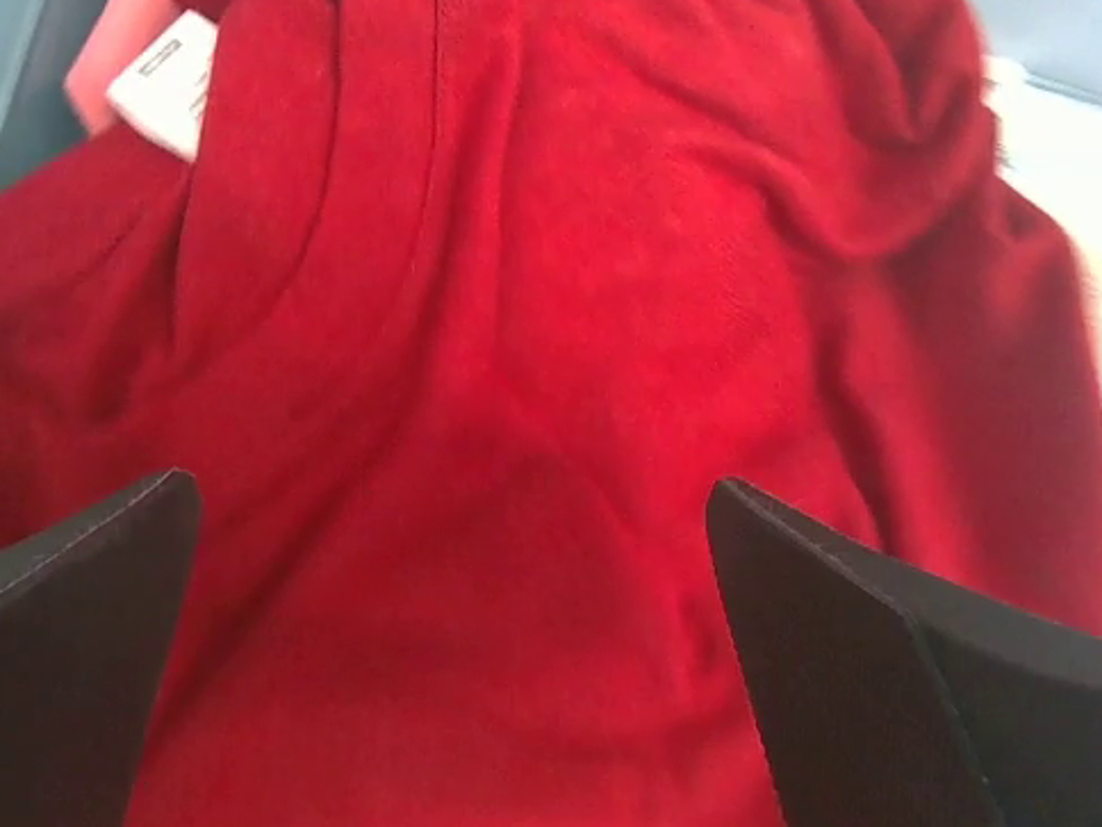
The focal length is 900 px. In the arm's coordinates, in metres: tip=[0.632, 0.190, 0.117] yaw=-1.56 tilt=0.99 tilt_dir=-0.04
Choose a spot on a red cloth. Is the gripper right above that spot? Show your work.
Red cloth: pixel (590, 203)
Where the gripper would land: (436, 495)
Offset right in the image ≈ 0.033 m
Offset up in the image ≈ 0.060 m
Image right, in the arm's axes = (cos(yaw), sin(yaw)) = (cos(-1.56), sin(-1.56)) = (0.011, -1.000)
Image up, in the arm's axes = (-sin(yaw), cos(yaw)) = (1.000, 0.011)
Move = offset right * image right + offset up * image up = 0.033 * (0.011, -1.000) + 0.060 * (1.000, 0.011) = (0.060, -0.032) m
Goal = tip + move = (0.632, 0.190) + (0.060, -0.032) = (0.692, 0.158) m
Distance to move = sqrt(0.060^2 + (-0.032)^2) = 0.068 m
Lined up (within 0.02 m)? 0.068 >= 0.02, so no
